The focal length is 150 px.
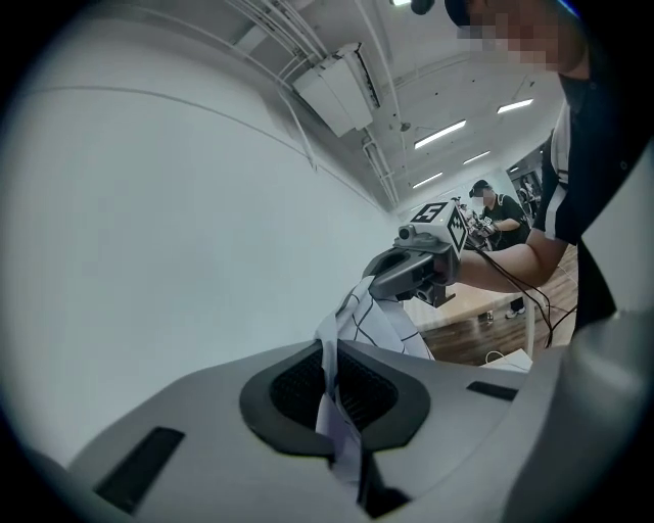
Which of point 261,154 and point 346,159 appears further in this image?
point 346,159

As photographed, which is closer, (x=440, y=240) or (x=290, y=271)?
(x=440, y=240)

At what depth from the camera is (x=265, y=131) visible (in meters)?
0.662

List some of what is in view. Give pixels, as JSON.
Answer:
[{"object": "tablecloth", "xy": [380, 322]}, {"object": "person", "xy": [491, 209]}]

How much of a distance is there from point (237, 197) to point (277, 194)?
0.195 meters

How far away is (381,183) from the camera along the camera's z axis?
3.301 meters

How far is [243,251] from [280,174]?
0.473 meters

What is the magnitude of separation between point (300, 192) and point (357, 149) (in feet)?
9.507

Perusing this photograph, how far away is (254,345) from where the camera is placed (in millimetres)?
306

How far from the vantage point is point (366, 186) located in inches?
127.28

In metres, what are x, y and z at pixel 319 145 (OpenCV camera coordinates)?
(-0.089, -1.302, 1.459)

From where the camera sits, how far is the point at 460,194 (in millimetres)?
4343

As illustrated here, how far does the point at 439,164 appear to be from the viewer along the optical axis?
4241 millimetres

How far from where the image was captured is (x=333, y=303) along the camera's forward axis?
0.615 m

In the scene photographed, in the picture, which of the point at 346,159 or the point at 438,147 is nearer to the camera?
the point at 346,159

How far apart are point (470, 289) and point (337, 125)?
2.147 meters

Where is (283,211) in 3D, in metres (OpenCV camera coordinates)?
(-0.170, -0.201, 0.572)

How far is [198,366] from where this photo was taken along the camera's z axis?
198 mm
